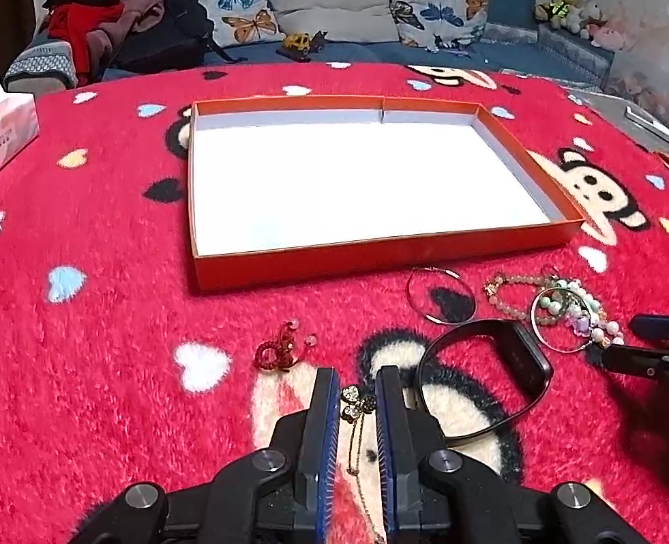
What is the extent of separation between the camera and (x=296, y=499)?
0.070 meters

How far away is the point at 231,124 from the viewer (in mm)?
360

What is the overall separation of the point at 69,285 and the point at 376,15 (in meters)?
1.863

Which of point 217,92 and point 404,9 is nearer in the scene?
point 217,92

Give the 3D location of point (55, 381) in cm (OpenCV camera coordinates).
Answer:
(-15.8, 6.1, 19.3)

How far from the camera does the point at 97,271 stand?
247 millimetres

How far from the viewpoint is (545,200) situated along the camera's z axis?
0.346 metres

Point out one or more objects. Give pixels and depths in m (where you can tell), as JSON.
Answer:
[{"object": "red charm", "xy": [281, 348], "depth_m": 0.215}, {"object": "gold necklace", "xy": [360, 450]}, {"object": "orange tray", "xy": [360, 257], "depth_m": 0.258}, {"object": "thin hoop", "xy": [442, 293]}, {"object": "black smart band", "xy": [496, 375]}, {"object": "sofa", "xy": [333, 7], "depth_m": 1.581}]

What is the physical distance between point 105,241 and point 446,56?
1747mm

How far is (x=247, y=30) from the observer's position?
1430 mm

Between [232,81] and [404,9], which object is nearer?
[232,81]

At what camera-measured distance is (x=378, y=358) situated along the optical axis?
0.752 feet

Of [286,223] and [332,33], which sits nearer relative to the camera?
[286,223]

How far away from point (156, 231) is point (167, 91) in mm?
246

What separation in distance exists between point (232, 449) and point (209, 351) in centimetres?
5.7

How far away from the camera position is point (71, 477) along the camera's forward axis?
0.524 ft

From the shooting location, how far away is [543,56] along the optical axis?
186.6cm

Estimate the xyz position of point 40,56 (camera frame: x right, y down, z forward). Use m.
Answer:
(-0.894, -0.636, 0.902)
